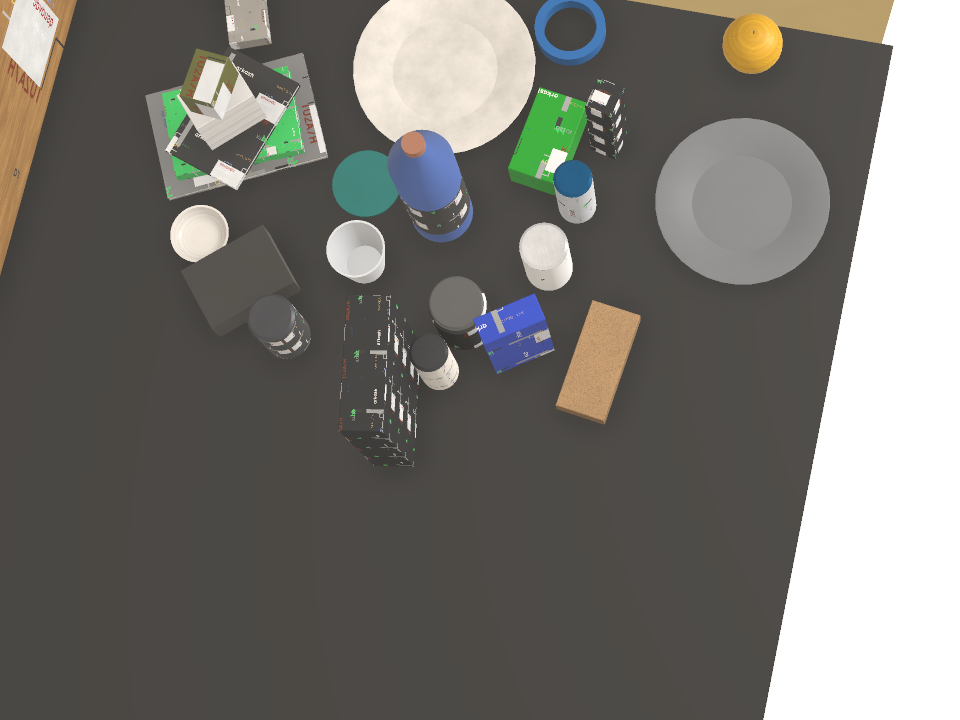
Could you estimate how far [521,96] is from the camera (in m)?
2.687

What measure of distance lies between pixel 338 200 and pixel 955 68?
1478 millimetres

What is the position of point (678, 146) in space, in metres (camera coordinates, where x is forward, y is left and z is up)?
(2.647, -0.278, 0.299)

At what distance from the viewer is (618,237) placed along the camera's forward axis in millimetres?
2646

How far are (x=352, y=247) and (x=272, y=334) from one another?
20.5cm

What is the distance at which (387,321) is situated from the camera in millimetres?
2358

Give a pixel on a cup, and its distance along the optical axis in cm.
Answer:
(357, 251), 267.6 cm

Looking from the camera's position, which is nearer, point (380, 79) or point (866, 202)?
point (380, 79)

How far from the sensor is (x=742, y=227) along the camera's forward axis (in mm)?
2627

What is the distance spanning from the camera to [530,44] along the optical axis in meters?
2.700

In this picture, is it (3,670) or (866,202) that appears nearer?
(3,670)

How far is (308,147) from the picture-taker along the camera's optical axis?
2710 mm

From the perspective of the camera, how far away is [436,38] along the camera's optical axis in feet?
8.960

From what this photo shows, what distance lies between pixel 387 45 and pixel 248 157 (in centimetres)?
26.2

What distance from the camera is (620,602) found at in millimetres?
2541

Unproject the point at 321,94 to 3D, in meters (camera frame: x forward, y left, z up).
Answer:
(2.735, 0.230, 0.385)

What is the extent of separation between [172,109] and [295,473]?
0.560m

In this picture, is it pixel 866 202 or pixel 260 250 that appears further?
pixel 866 202
